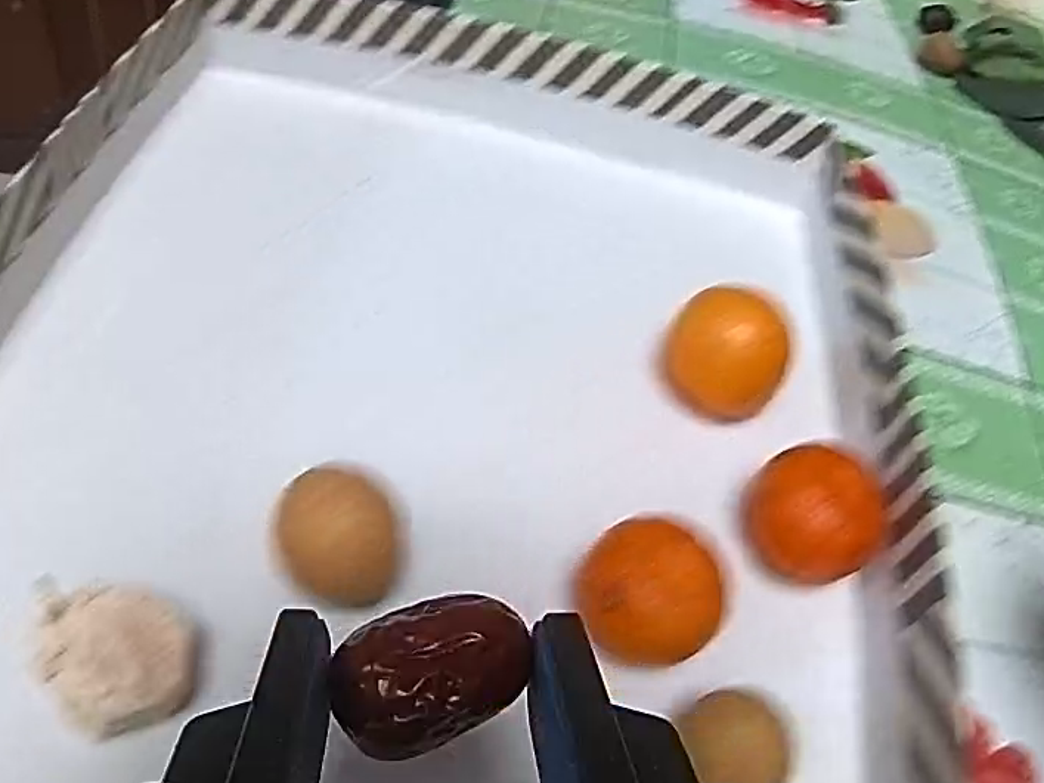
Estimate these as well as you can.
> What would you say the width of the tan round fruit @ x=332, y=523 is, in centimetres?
2.5
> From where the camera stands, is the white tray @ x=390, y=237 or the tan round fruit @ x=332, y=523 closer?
tan round fruit
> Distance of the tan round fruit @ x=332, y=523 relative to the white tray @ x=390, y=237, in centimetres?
11.3
